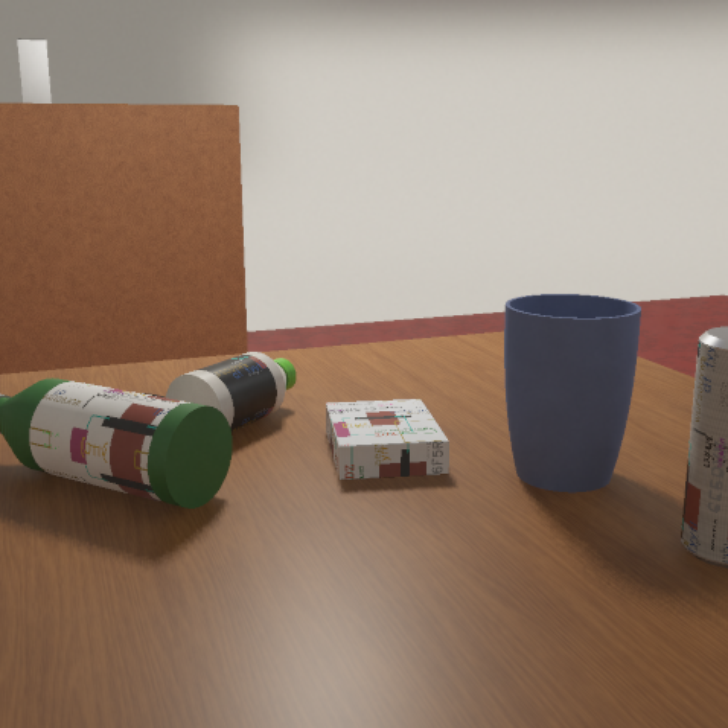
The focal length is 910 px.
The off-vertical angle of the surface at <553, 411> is 5°.
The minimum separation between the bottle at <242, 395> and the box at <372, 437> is 4.8 cm.
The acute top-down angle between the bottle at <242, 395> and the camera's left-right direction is 60°.
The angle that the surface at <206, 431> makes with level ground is 90°.
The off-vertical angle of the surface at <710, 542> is 0°.
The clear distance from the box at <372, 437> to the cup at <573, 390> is 4.4 cm.
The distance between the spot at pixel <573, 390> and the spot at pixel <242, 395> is 27.3 cm.
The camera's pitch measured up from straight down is 76°.
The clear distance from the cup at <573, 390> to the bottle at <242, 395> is 21.0 cm.
